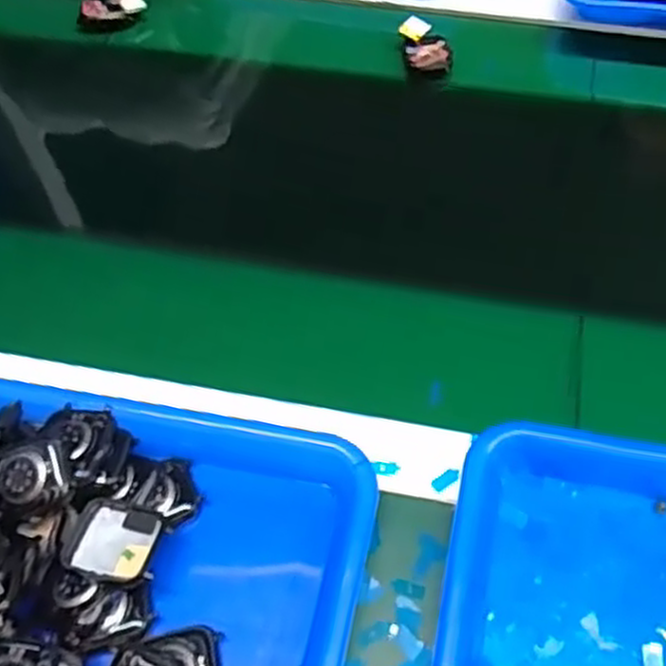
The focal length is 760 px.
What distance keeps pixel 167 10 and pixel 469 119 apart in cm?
47.9

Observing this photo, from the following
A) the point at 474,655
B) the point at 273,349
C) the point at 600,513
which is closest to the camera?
the point at 474,655

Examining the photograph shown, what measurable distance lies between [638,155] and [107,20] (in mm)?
746

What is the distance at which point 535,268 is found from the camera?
1124 millimetres

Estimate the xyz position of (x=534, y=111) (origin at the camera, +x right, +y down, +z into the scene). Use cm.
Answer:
(28.6, -31.4, 104.7)

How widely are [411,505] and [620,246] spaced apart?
0.83m

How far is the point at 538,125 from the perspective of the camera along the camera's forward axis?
105.6 centimetres

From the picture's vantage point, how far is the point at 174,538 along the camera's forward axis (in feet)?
1.30

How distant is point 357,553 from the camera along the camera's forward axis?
36.4 cm

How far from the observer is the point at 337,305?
1.08 meters

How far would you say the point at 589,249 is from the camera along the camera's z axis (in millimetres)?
1109

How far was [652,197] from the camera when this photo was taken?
1.08 m

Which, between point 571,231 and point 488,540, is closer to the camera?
point 488,540

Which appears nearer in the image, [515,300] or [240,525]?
[240,525]

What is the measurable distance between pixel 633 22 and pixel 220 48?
0.43 m

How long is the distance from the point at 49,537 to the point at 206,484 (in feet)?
0.25

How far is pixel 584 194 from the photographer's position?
1.08 m

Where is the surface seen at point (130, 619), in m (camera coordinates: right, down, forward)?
(-0.094, 0.133, 0.368)

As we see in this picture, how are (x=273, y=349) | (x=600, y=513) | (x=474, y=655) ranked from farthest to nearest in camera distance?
1. (x=273, y=349)
2. (x=600, y=513)
3. (x=474, y=655)

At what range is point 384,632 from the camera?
368 mm

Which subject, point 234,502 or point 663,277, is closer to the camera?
point 234,502

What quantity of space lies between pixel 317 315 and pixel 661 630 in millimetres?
751

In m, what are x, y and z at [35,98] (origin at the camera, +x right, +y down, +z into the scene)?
(-0.334, -0.266, 0.876)
